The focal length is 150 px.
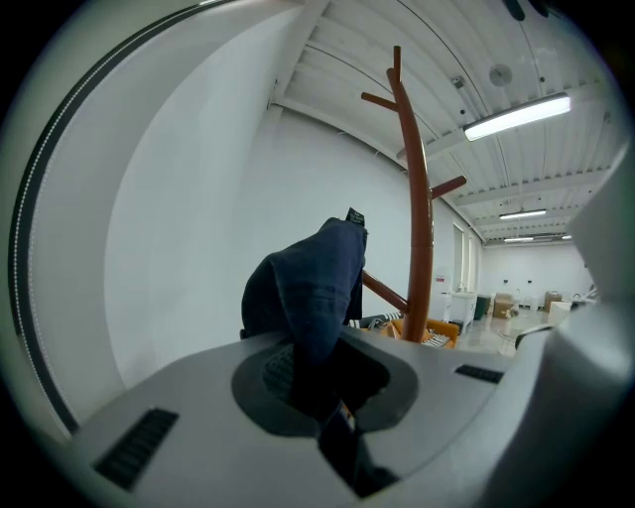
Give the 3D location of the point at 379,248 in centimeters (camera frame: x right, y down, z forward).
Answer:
(67.3, -6.8, 157.7)

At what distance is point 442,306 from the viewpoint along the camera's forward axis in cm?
182.4

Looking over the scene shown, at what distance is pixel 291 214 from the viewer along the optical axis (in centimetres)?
119.9

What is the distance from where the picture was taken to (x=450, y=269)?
93.27 inches

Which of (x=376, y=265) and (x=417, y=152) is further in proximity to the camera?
(x=376, y=265)

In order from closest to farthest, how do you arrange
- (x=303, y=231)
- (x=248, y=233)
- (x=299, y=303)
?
(x=299, y=303) < (x=248, y=233) < (x=303, y=231)

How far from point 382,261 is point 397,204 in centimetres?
76.9

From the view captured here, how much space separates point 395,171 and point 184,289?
91.64 inches

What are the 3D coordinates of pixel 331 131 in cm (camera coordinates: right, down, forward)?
(14.7, -134.2, 135.2)

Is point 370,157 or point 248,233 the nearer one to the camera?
point 248,233

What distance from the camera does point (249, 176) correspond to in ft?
3.400

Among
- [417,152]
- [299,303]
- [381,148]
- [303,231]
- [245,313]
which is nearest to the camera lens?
[299,303]

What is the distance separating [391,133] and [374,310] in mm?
2057

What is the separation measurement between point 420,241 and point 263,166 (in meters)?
1.286

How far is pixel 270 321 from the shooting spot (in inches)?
4.08

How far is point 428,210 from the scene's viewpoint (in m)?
0.182

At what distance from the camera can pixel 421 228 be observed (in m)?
0.186

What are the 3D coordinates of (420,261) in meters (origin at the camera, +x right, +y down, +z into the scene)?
(0.142, 0.009, 0.185)

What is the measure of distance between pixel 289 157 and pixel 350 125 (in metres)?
0.770

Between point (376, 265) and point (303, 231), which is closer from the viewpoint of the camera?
point (303, 231)

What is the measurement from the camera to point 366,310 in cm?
146.9

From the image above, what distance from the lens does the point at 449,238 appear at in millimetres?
2348

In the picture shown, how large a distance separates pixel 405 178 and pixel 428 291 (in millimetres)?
2260
